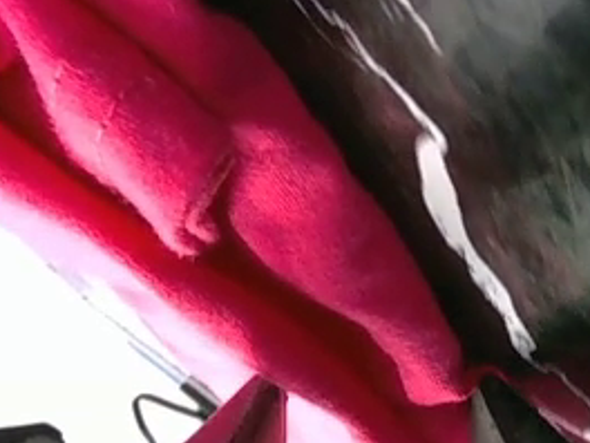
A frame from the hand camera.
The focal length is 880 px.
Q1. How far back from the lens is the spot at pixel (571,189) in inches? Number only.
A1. 3.3

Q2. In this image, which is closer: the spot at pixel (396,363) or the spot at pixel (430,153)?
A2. spot at pixel (430,153)

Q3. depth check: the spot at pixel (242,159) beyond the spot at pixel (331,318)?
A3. No

